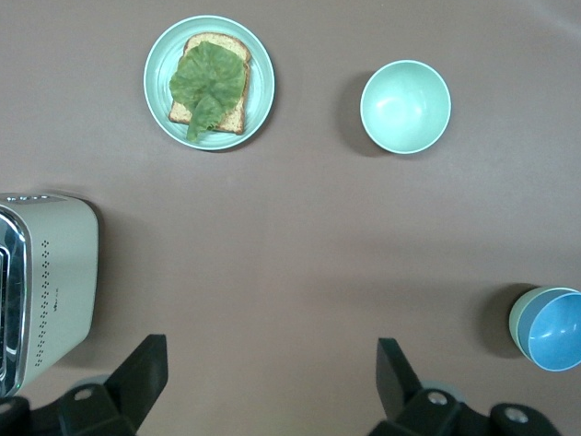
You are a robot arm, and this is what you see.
1. Depth reading at the point at [144, 313]? Reply in plain English.
606 mm or so.
2. Give an estimate of the distance between the point at [8, 229] and the point at [184, 101]. Reply in plain English.
~284 mm
3. So how far away from us is the point at [8, 229] in this picture? Reply in plain English.
It's 411 mm away.
4. How far is the point at [503, 84] from where the picture was taken? Reply in plain English.
Estimated at 575 mm.
